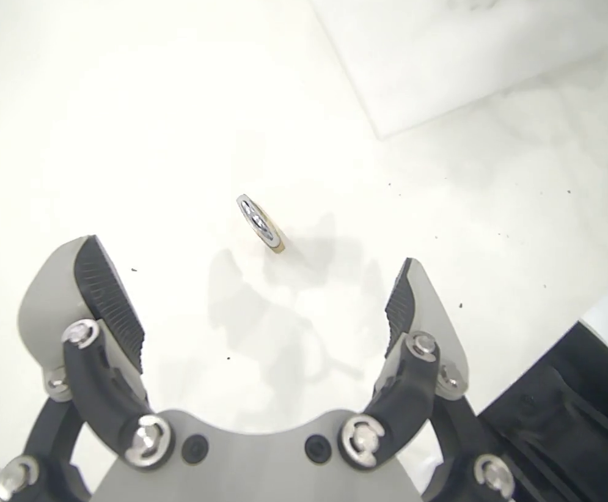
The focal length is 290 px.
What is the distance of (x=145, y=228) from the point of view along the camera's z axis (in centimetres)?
21.8

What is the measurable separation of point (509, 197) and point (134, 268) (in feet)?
0.957

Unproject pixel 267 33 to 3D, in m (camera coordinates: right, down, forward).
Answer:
(-0.027, -0.170, 0.218)

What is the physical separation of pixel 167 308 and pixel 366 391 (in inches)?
6.61

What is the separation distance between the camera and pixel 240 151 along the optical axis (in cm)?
22.0

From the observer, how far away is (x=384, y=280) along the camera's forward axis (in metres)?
0.227

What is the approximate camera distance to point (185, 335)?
22.1cm

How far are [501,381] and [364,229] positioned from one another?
0.156m

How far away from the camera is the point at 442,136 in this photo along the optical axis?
22.6 centimetres

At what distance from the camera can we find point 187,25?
216 millimetres

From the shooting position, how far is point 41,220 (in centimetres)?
21.3

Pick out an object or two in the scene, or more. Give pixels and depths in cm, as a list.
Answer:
- padlock (261,226): 16.4 cm

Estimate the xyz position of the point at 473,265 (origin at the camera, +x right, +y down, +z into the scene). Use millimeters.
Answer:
(124, 10, 230)

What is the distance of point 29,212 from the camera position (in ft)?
0.698

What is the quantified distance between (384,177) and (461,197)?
0.190 ft
